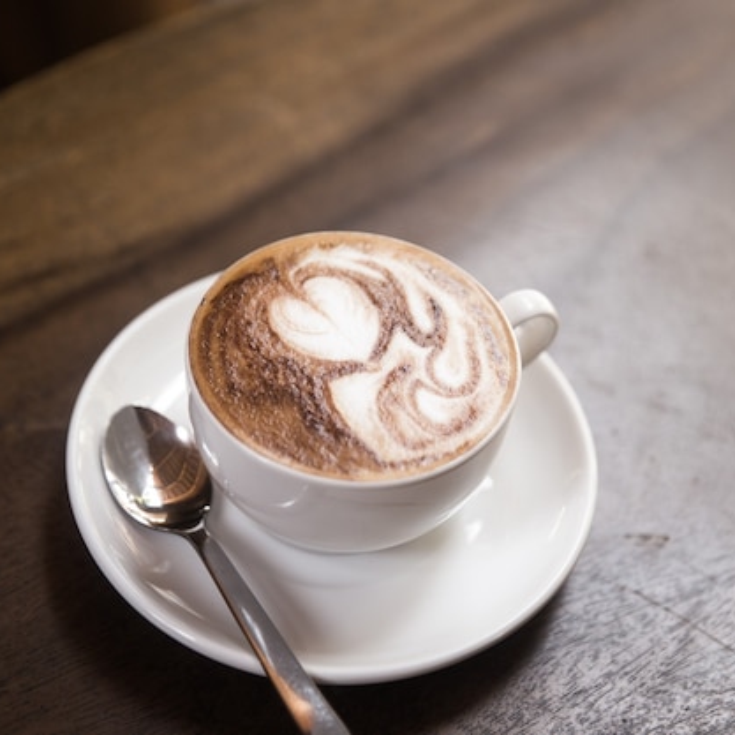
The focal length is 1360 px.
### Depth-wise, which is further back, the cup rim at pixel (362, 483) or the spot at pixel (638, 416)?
Between the cup rim at pixel (362, 483) and the spot at pixel (638, 416), the more distant from the lens is the spot at pixel (638, 416).

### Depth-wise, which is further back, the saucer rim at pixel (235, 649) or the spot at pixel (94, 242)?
Between the saucer rim at pixel (235, 649) and the spot at pixel (94, 242), the more distant from the lens is the spot at pixel (94, 242).

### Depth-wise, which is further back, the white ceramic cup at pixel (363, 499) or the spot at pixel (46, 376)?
Between the white ceramic cup at pixel (363, 499) and the spot at pixel (46, 376), the more distant from the lens is the spot at pixel (46, 376).

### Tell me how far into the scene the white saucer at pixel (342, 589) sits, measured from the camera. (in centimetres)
The distance from the camera to the white saucer at pixel (342, 589) is 40.7 cm.

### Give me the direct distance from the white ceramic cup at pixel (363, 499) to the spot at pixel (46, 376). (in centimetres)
The Euclidean distance from the white ceramic cup at pixel (363, 499) to the spot at pixel (46, 376) measures 14.7 cm.

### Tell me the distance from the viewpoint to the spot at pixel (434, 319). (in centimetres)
Along the camera's viewing axis, the spot at pixel (434, 319) is 42.7 cm out.

